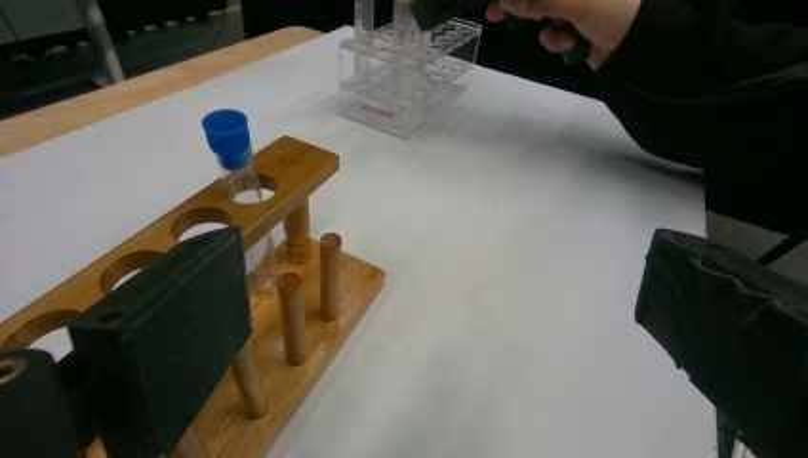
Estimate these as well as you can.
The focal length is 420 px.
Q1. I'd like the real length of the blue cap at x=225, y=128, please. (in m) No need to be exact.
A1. Around 0.02 meters long.

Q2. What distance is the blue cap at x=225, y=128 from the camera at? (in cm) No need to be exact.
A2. The depth is 15 centimeters.

